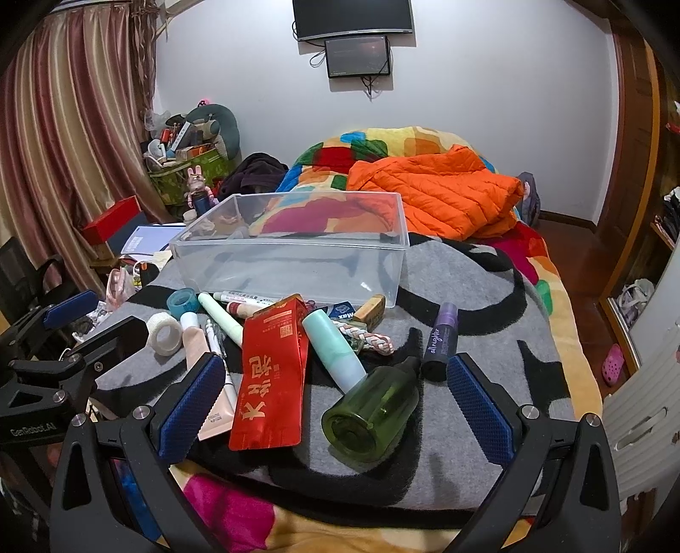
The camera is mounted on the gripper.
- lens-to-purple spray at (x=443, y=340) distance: 19.4 cm
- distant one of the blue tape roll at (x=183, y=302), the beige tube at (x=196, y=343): the blue tape roll
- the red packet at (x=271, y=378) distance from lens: 17.6 cm
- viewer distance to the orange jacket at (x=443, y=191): 54.5 cm
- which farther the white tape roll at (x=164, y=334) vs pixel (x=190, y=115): pixel (x=190, y=115)
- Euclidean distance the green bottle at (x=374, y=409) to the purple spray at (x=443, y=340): 9.4 cm
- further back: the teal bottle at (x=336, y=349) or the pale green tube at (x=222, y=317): the pale green tube
